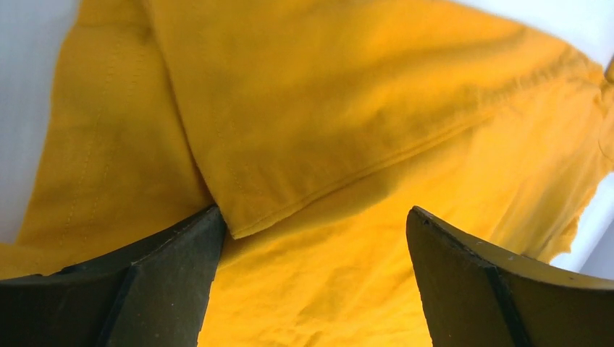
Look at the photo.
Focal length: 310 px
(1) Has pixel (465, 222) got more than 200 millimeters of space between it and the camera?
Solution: yes
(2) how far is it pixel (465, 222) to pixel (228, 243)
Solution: 20.8 centimeters
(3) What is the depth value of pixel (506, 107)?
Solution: 23.4 centimeters
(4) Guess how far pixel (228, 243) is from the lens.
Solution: 15.3 centimeters
